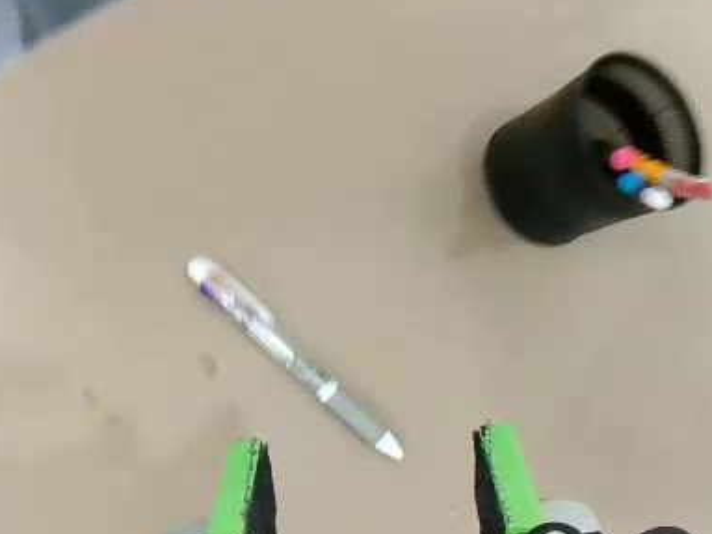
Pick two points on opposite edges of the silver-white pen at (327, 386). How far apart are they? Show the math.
True size: about 14.4 cm
Edges: (190, 259), (403, 456)
Size in the image = sqrt((403 - 190)^2 + (456 - 259)^2) = 290 px
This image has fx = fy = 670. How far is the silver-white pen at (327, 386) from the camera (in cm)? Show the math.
Distance = focal length * true size / size in the image = 670 * 14.4 / 290 = 33.3 cm
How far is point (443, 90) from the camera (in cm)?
37.7
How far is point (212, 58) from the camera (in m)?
0.34
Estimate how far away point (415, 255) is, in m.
0.36
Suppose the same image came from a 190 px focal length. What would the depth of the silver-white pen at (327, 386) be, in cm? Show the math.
Distance = focal length * true size / size in the image = 190 * 14.4 / 290 = 9.4 cm
